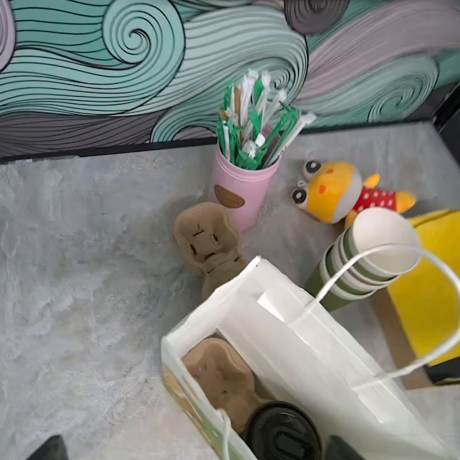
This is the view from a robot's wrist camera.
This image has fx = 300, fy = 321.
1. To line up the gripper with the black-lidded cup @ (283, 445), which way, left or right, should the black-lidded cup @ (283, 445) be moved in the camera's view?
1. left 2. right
1
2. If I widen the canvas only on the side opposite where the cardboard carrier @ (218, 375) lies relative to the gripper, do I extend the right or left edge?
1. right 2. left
2
